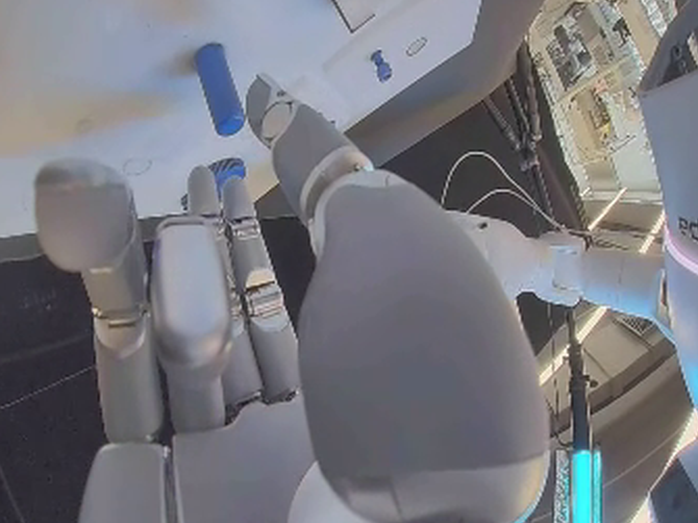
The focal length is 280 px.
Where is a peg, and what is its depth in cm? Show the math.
Pixel: (219, 88)
Endpoints: (205, 44), (233, 134)
Span in the image = √((233 − 205)² + (134 − 44)²) = 94 px
Actual span ≈ 4.4 cm
Depth = focal length × actual span ÷ span in the image = 280 × 4.4 ÷ 94 = 13.1 cm
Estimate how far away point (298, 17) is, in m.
0.15
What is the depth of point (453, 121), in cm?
70.1
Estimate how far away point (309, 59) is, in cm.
19.3
